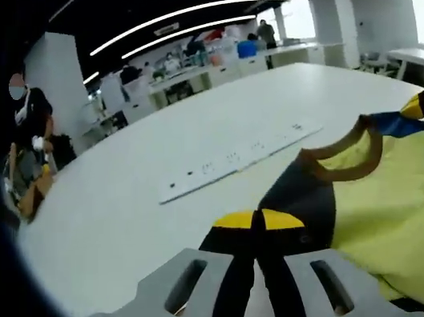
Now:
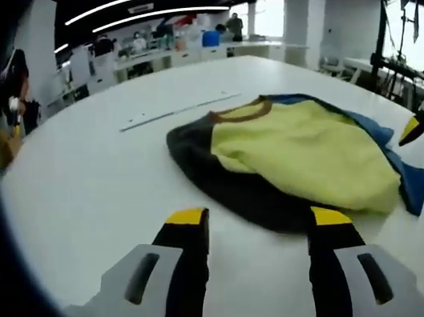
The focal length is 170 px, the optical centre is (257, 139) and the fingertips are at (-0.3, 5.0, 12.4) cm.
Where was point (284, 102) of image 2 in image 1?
[392, 134]
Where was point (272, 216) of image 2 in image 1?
out of view
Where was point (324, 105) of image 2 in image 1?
out of view
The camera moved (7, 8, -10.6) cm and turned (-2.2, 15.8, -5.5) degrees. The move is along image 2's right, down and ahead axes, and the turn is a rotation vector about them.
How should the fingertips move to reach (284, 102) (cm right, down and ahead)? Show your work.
Same point in image 1: (392, 134)
Lens distortion: too large to triangulate
Depth by eye ≈ 33.4 cm
Right of the camera ≈ 5.5 cm
Down from the camera ≈ -7.3 cm
From the fingertips = (right, down, depth) - fingertips = (5.5, -7.3, 33.4) - (-0.3, 5.0, 12.4) = (5.8, -12.3, 21.0) cm
Is that point where the fingertips would close? no
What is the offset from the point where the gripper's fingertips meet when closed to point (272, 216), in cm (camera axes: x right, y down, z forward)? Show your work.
Same point in image 1: out of view, so can't triangulate
Depth by eye ≈ 14.3 cm
Right of the camera ≈ 1.3 cm
Down from the camera ≈ 7.0 cm
From the fingertips = (right, down, depth) - fingertips = (1.3, 7.0, 14.3) - (-0.3, 5.0, 12.4) = (1.6, 2.0, 1.9) cm
Is that point where the fingertips would close? no
